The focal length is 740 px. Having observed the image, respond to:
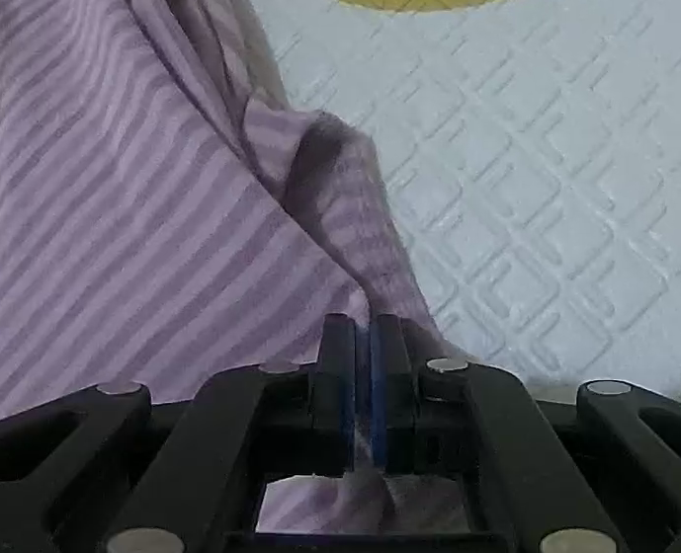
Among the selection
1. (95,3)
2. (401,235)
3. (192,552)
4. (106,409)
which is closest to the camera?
(192,552)

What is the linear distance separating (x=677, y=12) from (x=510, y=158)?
0.186 feet

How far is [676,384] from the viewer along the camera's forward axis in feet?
0.485

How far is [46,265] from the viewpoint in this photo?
207mm

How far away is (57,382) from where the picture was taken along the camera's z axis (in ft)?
0.637

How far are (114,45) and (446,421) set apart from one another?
16.4 centimetres

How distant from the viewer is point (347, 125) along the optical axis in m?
0.188

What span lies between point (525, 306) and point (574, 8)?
0.076m

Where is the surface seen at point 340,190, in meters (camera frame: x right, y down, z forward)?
(0.000, -0.021, 0.182)

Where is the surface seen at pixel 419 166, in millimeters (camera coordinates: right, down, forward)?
(20, -27, 180)

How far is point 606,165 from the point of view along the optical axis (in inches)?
6.35

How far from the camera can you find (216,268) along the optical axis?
7.15 inches

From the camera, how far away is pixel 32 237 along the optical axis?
0.211 meters

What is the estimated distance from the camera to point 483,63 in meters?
0.177

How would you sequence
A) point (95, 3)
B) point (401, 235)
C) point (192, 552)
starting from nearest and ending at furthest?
point (192, 552), point (401, 235), point (95, 3)

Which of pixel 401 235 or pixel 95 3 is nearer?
pixel 401 235

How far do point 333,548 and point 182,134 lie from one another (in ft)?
0.490

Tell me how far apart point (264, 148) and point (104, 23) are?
0.073 meters

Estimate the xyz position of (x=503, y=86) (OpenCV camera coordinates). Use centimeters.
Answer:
(4.0, -4.6, 17.4)

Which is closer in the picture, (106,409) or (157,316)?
(106,409)

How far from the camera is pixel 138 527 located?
61mm

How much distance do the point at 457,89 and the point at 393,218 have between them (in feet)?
0.120
